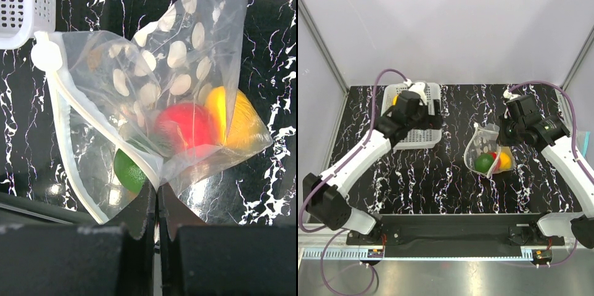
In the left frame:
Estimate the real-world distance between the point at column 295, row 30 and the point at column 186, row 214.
approx 34.5 cm
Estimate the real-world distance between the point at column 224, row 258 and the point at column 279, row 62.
approx 36.7 cm
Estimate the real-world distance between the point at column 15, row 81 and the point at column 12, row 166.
approx 15.8 cm
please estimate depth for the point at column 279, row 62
Approximately 32.6 cm.
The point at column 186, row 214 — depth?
8.6 cm or so.
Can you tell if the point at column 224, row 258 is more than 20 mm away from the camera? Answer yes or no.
Yes
